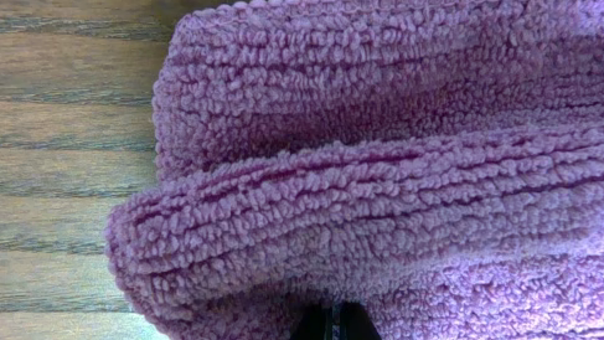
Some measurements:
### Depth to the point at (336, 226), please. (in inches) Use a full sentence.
From where the picture was taken, the point at (336, 226) is about 2.7 inches away.

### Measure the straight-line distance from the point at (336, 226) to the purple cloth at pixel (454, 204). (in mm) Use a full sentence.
The purple cloth at pixel (454, 204) lies at a distance from the point at (336, 226) of about 21 millimetres.

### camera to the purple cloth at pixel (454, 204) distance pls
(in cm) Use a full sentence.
The depth of the purple cloth at pixel (454, 204) is 6.9 centimetres.

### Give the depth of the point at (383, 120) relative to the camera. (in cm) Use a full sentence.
The point at (383, 120) lies at roughly 7.8 centimetres from the camera.

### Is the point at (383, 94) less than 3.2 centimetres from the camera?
No

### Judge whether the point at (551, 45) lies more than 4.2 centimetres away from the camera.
Yes

